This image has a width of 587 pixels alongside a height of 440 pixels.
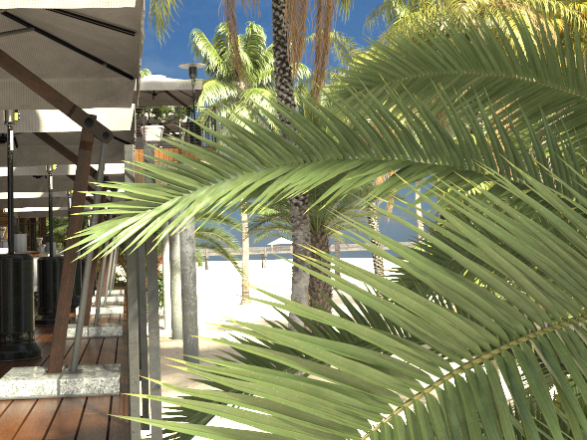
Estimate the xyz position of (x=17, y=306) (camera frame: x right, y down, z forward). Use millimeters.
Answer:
(-1882, 591, 5943)

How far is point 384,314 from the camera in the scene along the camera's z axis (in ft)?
3.99

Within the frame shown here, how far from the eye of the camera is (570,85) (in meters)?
3.30

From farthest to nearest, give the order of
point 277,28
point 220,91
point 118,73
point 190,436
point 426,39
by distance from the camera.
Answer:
point 220,91 → point 426,39 → point 277,28 → point 118,73 → point 190,436

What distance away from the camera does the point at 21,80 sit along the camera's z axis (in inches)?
178

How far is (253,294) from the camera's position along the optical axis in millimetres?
60512

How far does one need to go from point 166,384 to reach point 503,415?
1.44 feet

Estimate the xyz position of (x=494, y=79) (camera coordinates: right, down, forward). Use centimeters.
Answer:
(78, -55, 348)

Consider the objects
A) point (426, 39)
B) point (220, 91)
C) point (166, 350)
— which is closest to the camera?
point (426, 39)

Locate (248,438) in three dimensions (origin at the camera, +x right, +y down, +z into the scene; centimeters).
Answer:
(-6, 26, 109)

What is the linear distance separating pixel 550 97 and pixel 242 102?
4669cm

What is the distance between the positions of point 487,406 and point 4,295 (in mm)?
5250

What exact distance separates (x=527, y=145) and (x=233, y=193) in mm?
11434

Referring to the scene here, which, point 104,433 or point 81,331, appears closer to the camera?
point 104,433

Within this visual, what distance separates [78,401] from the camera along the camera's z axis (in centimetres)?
411

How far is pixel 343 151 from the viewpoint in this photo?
2566mm

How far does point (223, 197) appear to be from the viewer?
2377 mm

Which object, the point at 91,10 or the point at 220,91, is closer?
the point at 91,10

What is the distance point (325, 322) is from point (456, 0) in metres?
18.2

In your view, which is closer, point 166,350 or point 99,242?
point 99,242

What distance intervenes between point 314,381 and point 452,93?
102 inches

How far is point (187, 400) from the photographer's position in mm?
1044

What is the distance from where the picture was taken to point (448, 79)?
3599 mm
